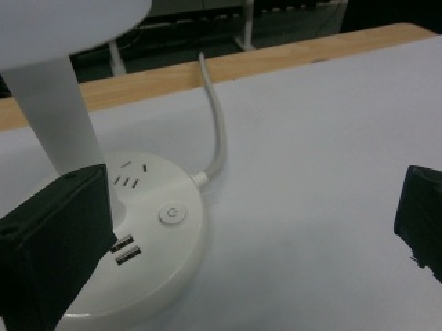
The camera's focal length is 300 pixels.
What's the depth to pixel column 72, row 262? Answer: The picture puts pixel column 72, row 262 at a depth of 72 millimetres.
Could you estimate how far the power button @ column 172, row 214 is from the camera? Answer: From the lens, the power button @ column 172, row 214 is about 178 millimetres away.
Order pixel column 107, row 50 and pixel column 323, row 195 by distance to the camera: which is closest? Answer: Out of pixel column 107, row 50 and pixel column 323, row 195, closest to the camera is pixel column 323, row 195.
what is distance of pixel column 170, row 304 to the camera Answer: Pixel column 170, row 304 has a depth from the camera of 168 millimetres.
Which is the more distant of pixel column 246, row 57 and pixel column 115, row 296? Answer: Between pixel column 246, row 57 and pixel column 115, row 296, the greater distance from the camera belongs to pixel column 246, row 57.
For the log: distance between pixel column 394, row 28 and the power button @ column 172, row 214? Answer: Between pixel column 394, row 28 and the power button @ column 172, row 214, the distance is 520 millimetres.
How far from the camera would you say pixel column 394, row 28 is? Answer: Pixel column 394, row 28 is at a depth of 495 millimetres.
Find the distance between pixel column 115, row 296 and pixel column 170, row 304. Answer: A string stretched from pixel column 115, row 296 to pixel column 170, row 304 would measure 34 millimetres.
